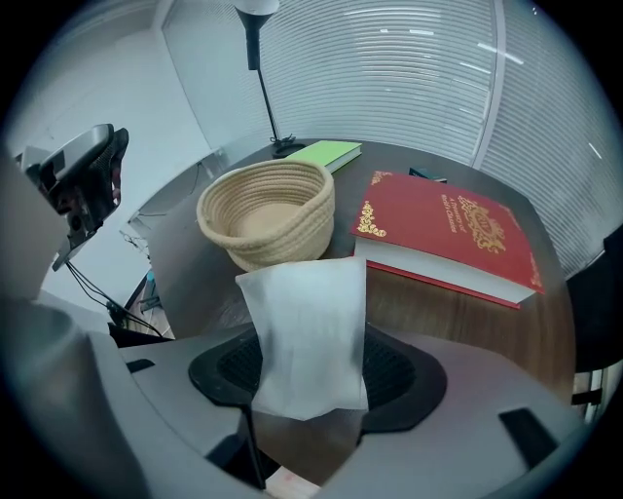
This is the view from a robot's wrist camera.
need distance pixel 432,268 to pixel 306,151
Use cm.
About 43.6 centimeters.
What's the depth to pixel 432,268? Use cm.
About 13.3 centimeters.
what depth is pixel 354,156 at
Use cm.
About 38.3 centimeters.
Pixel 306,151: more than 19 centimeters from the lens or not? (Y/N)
Y.
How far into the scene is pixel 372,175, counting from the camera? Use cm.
About 31.0 centimeters.
